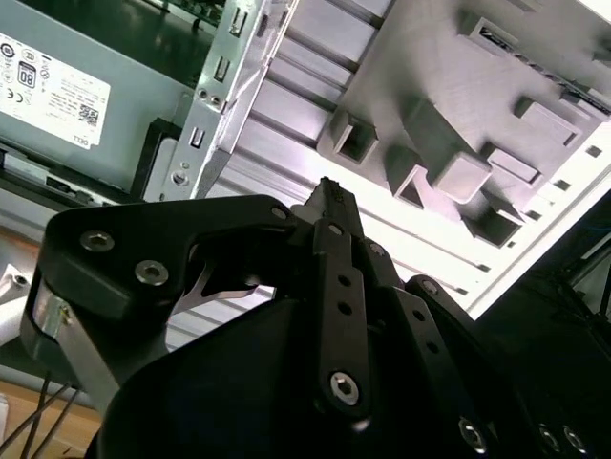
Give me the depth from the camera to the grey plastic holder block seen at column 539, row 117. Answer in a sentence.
The grey plastic holder block seen at column 539, row 117 is at a depth of 0.328 meters.
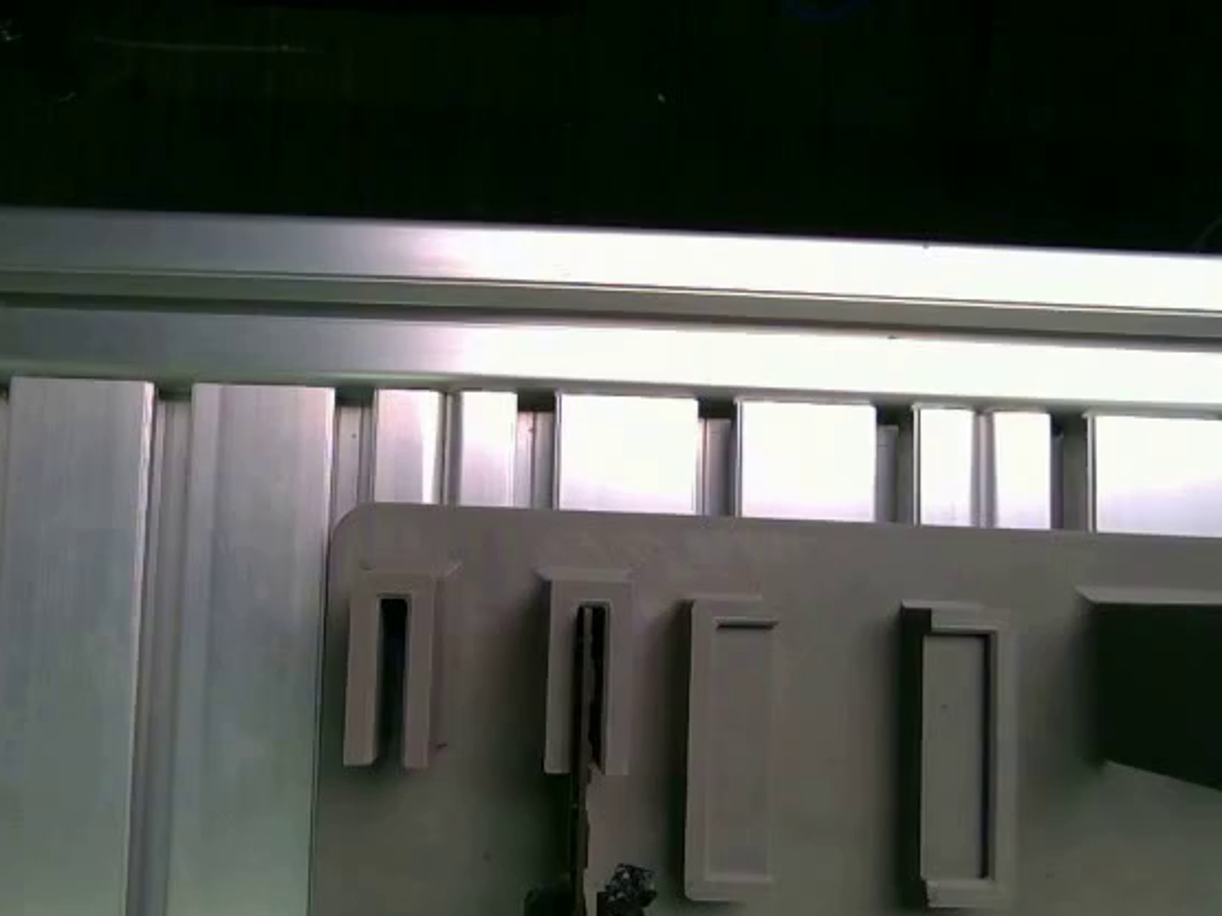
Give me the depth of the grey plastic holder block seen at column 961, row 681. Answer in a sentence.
The grey plastic holder block seen at column 961, row 681 is at a depth of 0.173 meters.
